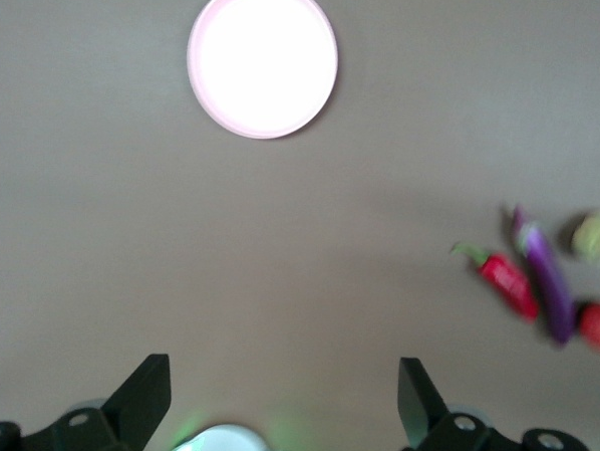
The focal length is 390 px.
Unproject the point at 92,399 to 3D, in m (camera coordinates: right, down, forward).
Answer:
(-0.368, 0.309, 0.688)

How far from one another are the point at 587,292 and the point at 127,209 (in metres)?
0.74

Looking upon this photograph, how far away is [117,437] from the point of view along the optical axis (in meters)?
0.11

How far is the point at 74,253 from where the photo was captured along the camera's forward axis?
62.5 cm

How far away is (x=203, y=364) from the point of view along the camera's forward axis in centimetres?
66.2

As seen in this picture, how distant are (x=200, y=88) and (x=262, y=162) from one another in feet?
0.43

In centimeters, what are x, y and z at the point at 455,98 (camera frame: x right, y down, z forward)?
(21.9, -17.9, 54.5)

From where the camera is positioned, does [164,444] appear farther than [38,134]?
Yes

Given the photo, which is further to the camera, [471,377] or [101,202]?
[471,377]

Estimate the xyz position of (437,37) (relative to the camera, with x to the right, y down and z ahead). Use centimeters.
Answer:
(18.8, -25.6, 52.7)

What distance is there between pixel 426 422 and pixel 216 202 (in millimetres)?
518

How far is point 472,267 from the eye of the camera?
0.60 m

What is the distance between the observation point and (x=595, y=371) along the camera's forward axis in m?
0.64

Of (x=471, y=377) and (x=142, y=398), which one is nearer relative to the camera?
(x=142, y=398)

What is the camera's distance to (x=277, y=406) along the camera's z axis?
2.215ft

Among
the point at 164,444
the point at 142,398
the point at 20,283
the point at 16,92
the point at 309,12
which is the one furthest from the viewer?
the point at 164,444

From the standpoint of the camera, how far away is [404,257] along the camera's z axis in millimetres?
604

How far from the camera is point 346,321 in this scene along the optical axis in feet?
2.08

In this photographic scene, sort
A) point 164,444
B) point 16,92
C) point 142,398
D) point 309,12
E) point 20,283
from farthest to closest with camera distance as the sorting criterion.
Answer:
point 164,444
point 20,283
point 16,92
point 309,12
point 142,398

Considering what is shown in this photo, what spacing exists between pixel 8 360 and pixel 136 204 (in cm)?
37.6

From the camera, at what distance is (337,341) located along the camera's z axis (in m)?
0.64

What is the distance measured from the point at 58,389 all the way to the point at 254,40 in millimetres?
669

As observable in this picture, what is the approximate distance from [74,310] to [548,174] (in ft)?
2.55
